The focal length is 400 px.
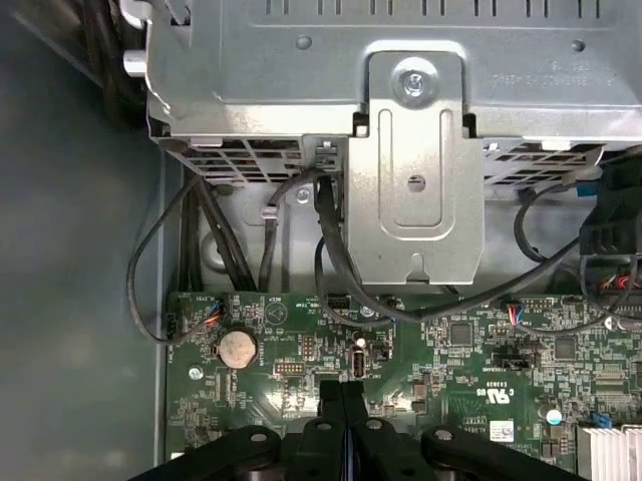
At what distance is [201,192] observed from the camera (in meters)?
0.225

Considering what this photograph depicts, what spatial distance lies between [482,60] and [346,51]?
0.049 meters

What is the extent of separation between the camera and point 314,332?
219 millimetres

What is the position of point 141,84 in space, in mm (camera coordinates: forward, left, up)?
(146, 65, 59)

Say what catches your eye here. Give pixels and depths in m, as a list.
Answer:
- silver drive cage [411, 150]: 0.141 m

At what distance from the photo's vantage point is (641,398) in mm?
216

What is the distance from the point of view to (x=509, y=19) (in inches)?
5.64

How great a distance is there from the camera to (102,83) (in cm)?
14.4

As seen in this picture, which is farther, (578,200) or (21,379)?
(578,200)

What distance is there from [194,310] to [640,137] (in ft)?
0.708

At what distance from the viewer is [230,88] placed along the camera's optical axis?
0.143m

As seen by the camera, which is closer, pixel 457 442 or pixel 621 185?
pixel 457 442

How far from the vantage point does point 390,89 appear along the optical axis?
14.3 centimetres

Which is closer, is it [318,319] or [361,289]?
[361,289]

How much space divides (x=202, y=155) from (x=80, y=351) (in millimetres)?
92

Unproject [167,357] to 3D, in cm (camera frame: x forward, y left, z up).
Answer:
(22.0, 8.4, -6.2)

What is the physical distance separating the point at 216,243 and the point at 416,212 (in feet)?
0.432

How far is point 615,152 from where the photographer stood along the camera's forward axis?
16.2cm
